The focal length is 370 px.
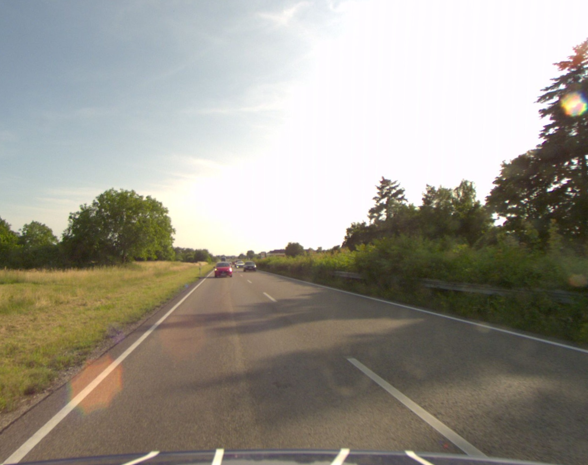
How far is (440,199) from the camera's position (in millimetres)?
52284

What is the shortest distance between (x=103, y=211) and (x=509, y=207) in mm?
40462

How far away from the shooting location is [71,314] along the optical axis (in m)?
11.2

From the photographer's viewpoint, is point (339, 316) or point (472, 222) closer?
point (339, 316)

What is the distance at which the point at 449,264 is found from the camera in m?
12.4

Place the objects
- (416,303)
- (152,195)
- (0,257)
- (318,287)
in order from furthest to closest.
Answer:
(152,195) → (0,257) → (318,287) → (416,303)

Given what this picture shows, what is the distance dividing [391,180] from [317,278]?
47.2m

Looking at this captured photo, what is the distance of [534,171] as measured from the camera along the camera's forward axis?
112 ft

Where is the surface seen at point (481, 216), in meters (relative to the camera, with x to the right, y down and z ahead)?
(19.02, -1.46, 44.41)

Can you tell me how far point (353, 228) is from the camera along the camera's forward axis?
7598 centimetres

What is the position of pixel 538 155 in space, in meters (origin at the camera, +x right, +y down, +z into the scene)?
(19.38, -6.04, 36.08)

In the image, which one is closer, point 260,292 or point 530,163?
point 260,292

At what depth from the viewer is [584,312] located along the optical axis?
7586 mm

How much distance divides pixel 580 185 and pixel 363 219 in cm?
4272

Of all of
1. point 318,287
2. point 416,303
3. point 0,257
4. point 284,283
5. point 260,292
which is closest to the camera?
point 416,303

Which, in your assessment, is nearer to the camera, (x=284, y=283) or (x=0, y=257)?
(x=284, y=283)

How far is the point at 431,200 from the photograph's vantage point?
55.1m

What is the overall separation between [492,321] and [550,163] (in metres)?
28.8

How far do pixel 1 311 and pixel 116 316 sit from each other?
158 inches

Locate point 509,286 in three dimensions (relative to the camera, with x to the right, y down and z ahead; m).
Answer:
(4.77, 1.30, 9.65)

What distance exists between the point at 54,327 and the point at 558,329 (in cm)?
1167

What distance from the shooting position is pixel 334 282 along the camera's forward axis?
2213cm

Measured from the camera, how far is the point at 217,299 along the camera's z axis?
50.6ft
